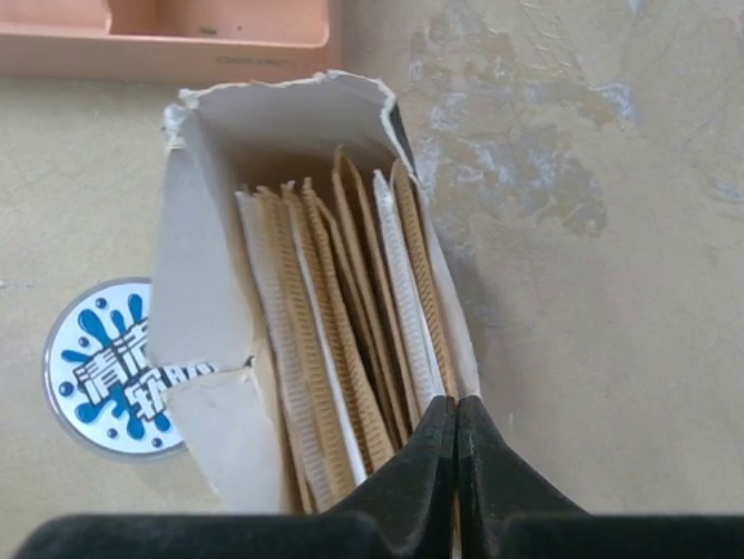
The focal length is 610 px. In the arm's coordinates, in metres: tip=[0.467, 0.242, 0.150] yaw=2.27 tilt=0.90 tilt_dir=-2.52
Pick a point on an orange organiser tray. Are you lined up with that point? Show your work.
Orange organiser tray: at (195, 25)
Spot straight below the gripper: (431, 377)
Error right in the picture: about -0.106 m
Error up in the picture: about 0.158 m
Picture right, in the arm's axes = (cos(yaw), sin(yaw)) = (cos(2.27), sin(2.27)) = (-0.644, 0.765)
Picture up, in the arm's axes = (-sin(yaw), cos(yaw)) = (-0.765, -0.644)
Move = error right * picture right + error up * picture up = -0.106 * (-0.644, 0.765) + 0.158 * (-0.765, -0.644) = (-0.053, -0.183) m
New position = tip + move = (0.467, 0.242) + (-0.053, -0.183) = (0.414, 0.059) m
Length of the move = sqrt((-0.053)^2 + (-0.183)^2) = 0.191 m
Lined up (within 0.02 m)? 0.191 >= 0.02, so no
